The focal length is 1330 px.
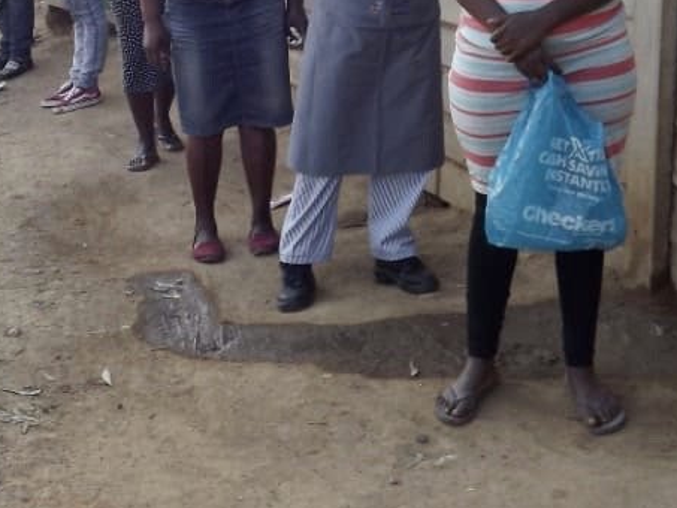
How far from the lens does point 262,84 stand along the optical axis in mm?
4775

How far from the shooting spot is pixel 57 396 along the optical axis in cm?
409

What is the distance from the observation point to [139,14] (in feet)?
19.8

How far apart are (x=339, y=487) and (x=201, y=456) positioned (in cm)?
43

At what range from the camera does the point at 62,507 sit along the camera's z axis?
344cm

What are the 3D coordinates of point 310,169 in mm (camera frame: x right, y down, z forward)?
(-94, -277, 4372)

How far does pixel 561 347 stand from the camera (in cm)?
430

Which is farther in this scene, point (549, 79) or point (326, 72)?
point (326, 72)

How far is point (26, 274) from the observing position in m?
5.07

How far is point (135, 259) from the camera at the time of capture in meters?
5.18

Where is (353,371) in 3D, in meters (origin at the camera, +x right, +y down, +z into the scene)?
(0.04, 0.36, 4.19)

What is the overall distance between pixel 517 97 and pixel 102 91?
4.42 metres

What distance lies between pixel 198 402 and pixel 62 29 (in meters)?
5.43

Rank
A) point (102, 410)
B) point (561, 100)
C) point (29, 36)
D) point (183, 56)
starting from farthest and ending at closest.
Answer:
point (29, 36)
point (183, 56)
point (102, 410)
point (561, 100)

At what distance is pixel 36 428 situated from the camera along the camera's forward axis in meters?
3.89

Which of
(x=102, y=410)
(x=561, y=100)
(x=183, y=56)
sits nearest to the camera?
(x=561, y=100)

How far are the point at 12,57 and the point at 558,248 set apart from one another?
5.36 metres

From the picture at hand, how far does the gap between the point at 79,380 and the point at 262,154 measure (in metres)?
1.19

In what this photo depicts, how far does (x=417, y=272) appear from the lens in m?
4.69

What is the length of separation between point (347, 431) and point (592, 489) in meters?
0.71

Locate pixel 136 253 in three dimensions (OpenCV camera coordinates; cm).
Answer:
(-80, 0, 524)

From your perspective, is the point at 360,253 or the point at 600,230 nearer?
the point at 600,230

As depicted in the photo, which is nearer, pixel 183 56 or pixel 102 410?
pixel 102 410
